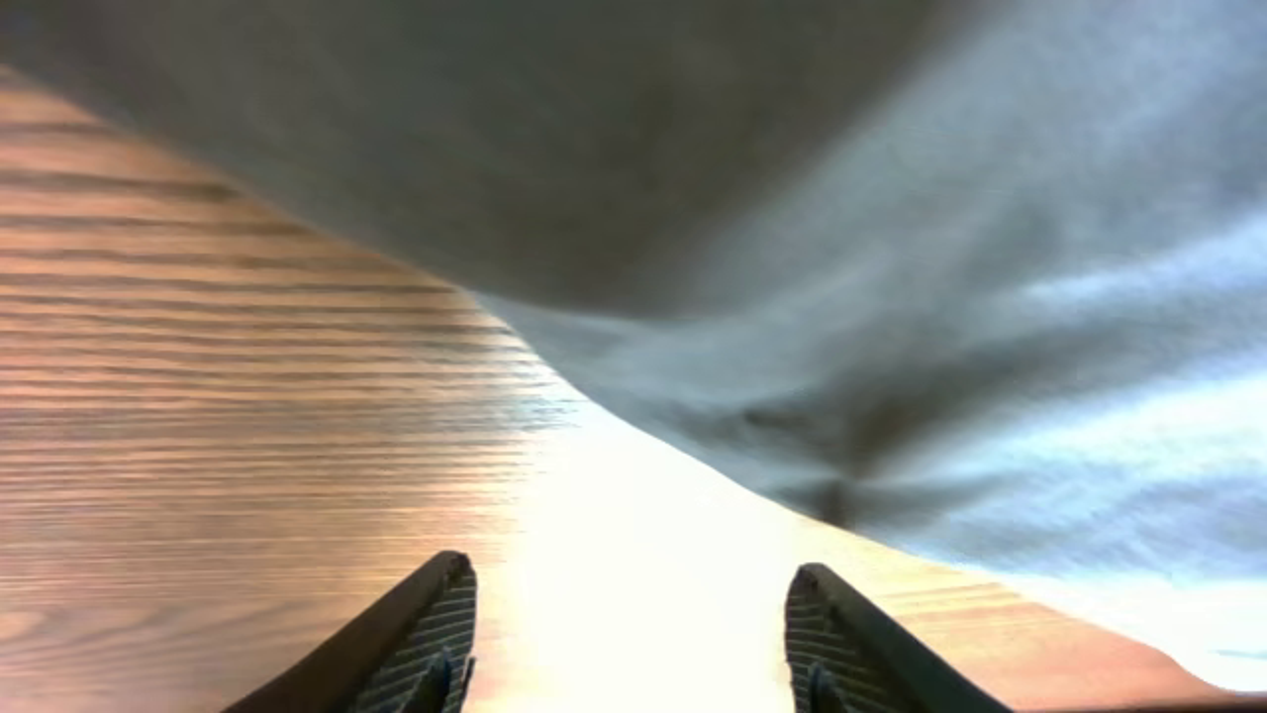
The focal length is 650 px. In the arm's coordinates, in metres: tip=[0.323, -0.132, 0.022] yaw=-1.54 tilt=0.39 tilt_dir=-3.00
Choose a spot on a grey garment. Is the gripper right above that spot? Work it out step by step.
Grey garment: at (864, 228)
Where the gripper would land: (623, 418)
Offset right in the image: about 0.029 m
Offset up in the image: about 0.044 m
Image right, in the arm's axes = (cos(yaw), sin(yaw)) = (cos(-1.54), sin(-1.54)) = (0.031, -1.000)
Image up, in the arm's axes = (-sin(yaw), cos(yaw)) = (1.000, 0.031)
Move = offset right * image right + offset up * image up = 0.029 * (0.031, -1.000) + 0.044 * (1.000, 0.031) = (0.045, -0.028) m
Target = tip + move = (0.323, -0.132) + (0.045, -0.028) = (0.368, -0.160) m
Distance to move = sqrt(0.045^2 + (-0.028)^2) = 0.053 m
Lined up (within 0.02 m)? 0.053 >= 0.02, so no
